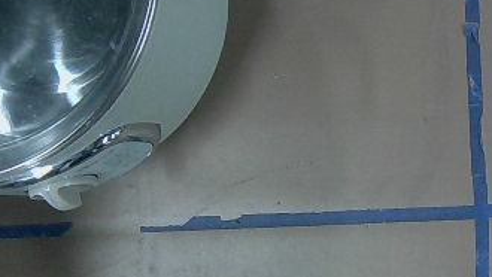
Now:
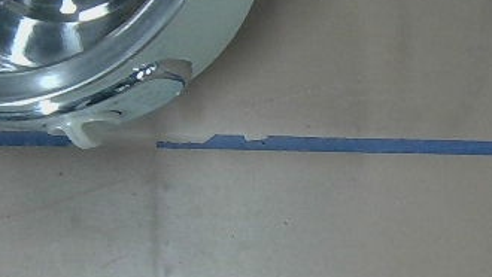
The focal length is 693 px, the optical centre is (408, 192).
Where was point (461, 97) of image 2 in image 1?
[422, 166]
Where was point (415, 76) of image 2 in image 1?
[376, 149]
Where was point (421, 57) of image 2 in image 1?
[380, 131]
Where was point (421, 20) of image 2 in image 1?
[378, 96]
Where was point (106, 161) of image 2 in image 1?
[96, 248]
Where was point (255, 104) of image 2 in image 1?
[228, 186]
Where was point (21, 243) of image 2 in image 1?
out of view
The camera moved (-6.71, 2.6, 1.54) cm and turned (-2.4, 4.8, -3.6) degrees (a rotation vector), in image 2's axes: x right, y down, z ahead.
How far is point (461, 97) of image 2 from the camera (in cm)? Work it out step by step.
Same point in image 1: (422, 166)
Lens distortion: small
Without the rotation = (422, 166) rotated by (2.4, -4.8, 3.6) degrees = (366, 136)
Disparity in x = 366 − 461 = -95 px
Pixels from centre = 366 − 408 = -42 px
Depth = (focal length × move right − pixels from centre × move ahead) ÷ disparity = (693 × (-6.71) − (-42) × 1.54) ÷ (-95) = (-4650.03 − (-64.68)) ÷ (-95) = -4585.35 ÷ (-95) = 48.3 cm
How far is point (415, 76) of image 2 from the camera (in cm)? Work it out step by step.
Same point in image 1: (376, 149)
Lens distortion: small
Without the rotation = (376, 149) rotated by (2.4, -4.8, 3.6) degrees = (321, 116)
Disparity in x = 321 − 415 = -94 px
Pixels from centre = 321 − 408 = -87 px
Depth = (focal length × move right − pixels from centre × move ahead) ÷ disparity = (693 × (-6.71) − (-87) × 1.54) ÷ (-94) = (-4650.03 − (-133.98)) ÷ (-94) = -4516.05 ÷ (-94) = 48.0 cm
